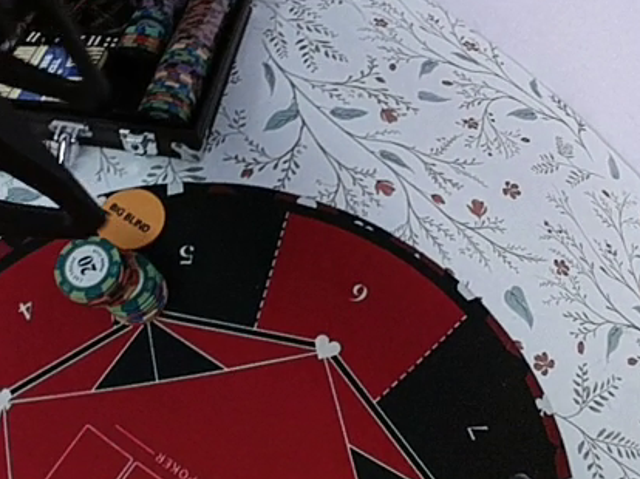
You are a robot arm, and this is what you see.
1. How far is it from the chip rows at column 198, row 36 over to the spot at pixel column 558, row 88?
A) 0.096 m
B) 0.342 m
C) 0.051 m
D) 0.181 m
B
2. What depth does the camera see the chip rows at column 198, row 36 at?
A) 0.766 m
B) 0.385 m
B
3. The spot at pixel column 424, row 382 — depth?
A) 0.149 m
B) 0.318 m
B
